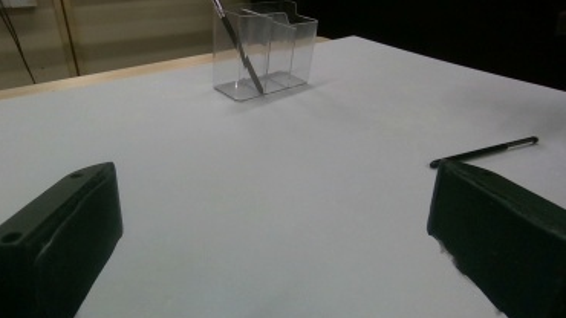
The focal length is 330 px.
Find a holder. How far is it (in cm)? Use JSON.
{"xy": [276, 32], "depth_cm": 38.5}
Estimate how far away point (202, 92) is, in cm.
42.3
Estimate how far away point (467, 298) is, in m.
0.192
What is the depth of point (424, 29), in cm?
94.7
